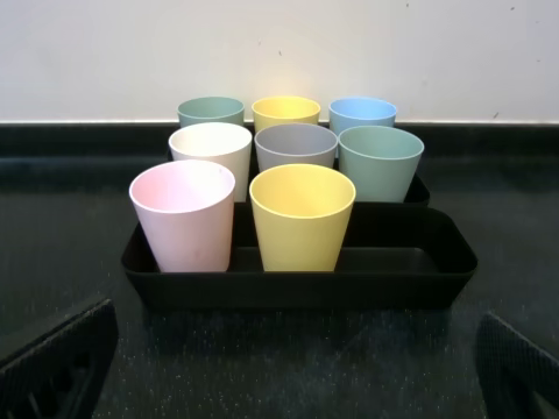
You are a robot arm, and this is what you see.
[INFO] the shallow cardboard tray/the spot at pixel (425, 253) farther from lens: Not in the image
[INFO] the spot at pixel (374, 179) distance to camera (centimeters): 32.9
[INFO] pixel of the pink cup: (185, 215)
